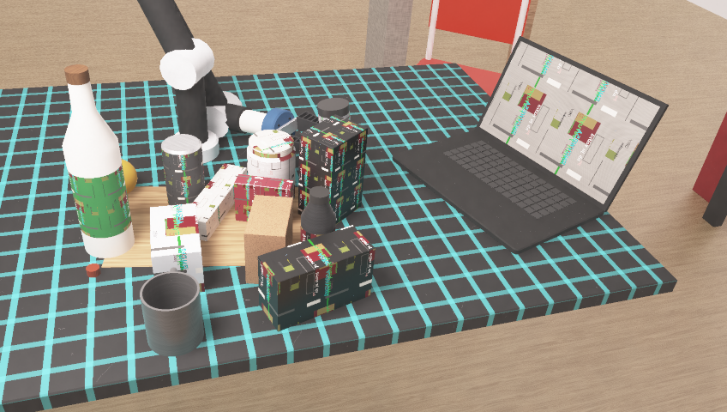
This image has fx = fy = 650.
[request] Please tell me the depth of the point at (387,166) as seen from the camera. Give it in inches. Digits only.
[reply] 51
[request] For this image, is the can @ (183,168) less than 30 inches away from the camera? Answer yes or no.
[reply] no
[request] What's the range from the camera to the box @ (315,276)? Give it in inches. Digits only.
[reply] 35
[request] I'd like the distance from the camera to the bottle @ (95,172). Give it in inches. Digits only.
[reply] 36
